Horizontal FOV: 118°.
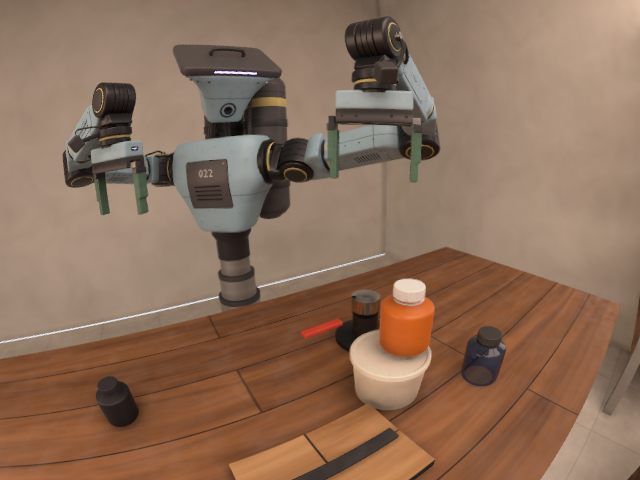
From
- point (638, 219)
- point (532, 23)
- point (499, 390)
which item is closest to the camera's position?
point (499, 390)

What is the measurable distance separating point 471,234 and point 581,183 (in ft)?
3.496

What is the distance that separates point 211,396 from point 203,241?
209.9 cm

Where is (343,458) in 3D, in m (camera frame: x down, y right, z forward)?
(0.269, 0.029, 0.314)

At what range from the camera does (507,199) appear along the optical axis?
2077 millimetres

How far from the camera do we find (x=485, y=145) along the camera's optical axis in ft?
7.042

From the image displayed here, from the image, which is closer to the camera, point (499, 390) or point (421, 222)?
point (499, 390)

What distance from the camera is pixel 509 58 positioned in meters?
1.743

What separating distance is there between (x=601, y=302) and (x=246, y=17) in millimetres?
2881

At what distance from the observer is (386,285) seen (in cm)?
84.4

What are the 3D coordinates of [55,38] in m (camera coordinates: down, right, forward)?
(-1.486, -1.951, 1.329)

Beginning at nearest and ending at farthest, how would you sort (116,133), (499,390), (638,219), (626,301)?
(499,390), (116,133), (638,219), (626,301)

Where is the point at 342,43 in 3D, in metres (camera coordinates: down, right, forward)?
(-1.912, 0.219, 2.590)

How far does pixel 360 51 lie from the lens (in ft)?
1.287

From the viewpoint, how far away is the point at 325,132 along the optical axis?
273.8 centimetres

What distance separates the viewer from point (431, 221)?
280.3 cm

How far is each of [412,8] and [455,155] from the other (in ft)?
5.100

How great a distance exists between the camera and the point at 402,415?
39.9 cm

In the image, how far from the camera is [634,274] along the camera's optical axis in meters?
1.252

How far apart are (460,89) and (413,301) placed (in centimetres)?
248.2

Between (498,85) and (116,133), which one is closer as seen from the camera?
(116,133)

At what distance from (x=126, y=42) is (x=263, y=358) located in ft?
7.956

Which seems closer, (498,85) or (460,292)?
(460,292)
